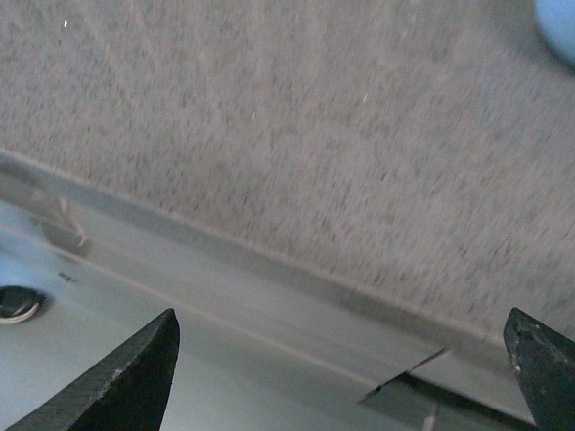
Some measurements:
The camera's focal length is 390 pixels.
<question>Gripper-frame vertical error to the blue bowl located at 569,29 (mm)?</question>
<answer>63 mm up.</answer>
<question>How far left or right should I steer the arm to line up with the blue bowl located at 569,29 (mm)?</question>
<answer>150 mm to the right.</answer>
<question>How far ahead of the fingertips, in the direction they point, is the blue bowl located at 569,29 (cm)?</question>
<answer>Roughly 18.2 cm.</answer>
